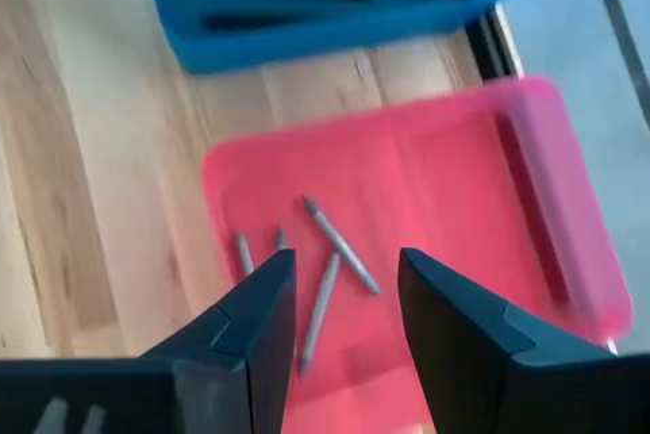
So is the pink plastic bin near (446, 176) left of the fingers, or right of them?
A) left B) right
B
How deep is the pink plastic bin near (446, 176) relative to the fingertips, in the gripper's pointing direction?
A) 63 mm B) 122 mm C) 234 mm D) 33 mm
C
